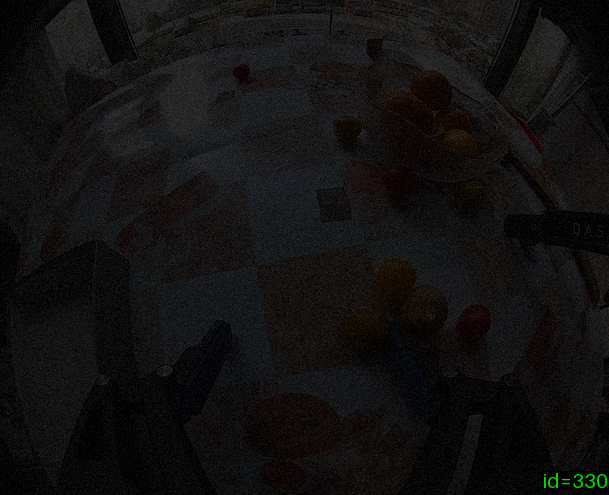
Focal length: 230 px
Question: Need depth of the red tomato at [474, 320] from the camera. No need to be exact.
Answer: 10 centimeters

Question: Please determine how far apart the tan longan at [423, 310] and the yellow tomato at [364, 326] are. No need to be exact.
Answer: 3 centimeters

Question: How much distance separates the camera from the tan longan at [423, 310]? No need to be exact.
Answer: 10 centimeters

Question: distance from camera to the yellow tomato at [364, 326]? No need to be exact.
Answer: 10 centimeters

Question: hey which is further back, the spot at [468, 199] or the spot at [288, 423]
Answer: The spot at [468, 199]

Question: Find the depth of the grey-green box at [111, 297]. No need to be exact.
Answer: 10 centimeters

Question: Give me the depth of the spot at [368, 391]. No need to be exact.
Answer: 11 centimeters

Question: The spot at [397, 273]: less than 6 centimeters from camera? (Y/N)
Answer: N

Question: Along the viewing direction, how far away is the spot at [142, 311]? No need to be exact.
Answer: 12 centimeters

